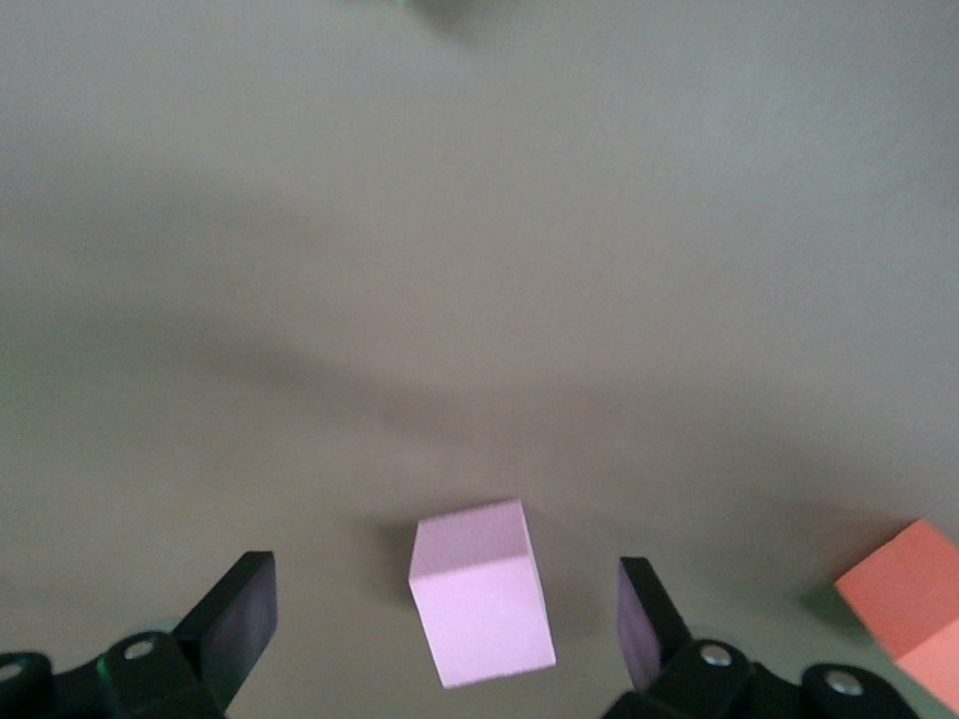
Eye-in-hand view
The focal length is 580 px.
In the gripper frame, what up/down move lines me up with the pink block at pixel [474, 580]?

down: 47 mm

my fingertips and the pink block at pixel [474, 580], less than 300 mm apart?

yes

